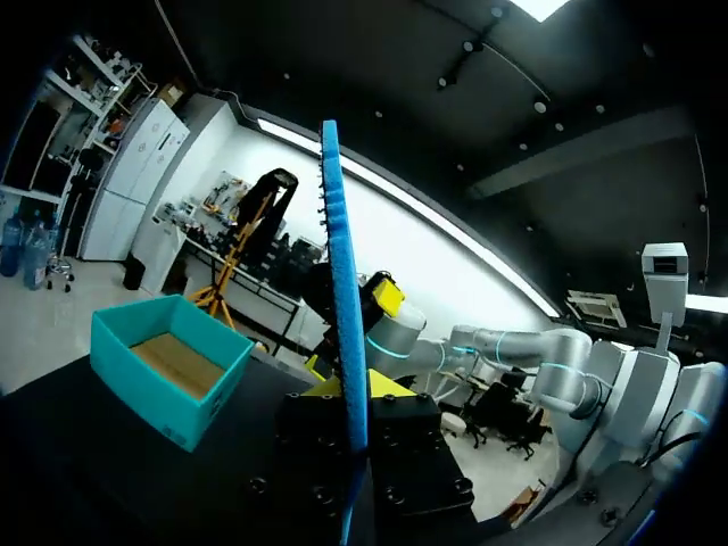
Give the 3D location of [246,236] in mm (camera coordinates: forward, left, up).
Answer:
(2249, 1191, 443)

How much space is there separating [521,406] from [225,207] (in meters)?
6.112

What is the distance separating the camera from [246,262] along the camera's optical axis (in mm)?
2455

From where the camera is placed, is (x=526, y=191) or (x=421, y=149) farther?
(x=421, y=149)

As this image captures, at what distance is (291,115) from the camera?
2.688 metres

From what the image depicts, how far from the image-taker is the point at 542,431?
2871 mm

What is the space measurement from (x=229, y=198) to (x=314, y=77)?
81.02 inches

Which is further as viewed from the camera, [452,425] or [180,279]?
[180,279]

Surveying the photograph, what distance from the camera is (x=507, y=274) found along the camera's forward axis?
3.290 metres

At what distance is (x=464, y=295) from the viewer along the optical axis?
3.498 metres

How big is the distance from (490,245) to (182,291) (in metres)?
4.305

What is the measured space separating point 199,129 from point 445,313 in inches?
173.77

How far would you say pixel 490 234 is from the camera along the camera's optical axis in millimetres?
3163

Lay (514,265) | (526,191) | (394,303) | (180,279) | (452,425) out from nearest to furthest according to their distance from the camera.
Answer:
(394,303) < (452,425) < (526,191) < (180,279) < (514,265)

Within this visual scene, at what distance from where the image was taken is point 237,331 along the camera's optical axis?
2.777 m

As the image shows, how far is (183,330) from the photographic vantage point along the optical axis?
594 mm

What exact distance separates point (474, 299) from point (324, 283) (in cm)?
373.0

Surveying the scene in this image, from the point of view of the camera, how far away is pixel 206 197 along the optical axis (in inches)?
110.84

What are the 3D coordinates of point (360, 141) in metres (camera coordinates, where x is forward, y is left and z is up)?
(2.842, 0.026, 1.836)

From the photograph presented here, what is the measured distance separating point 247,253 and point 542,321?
5309 mm

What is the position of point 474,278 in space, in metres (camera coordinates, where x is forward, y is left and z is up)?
(3.516, -1.787, 0.015)

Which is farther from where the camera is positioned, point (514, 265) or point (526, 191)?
point (514, 265)

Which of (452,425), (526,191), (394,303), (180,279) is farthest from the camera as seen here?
(180,279)
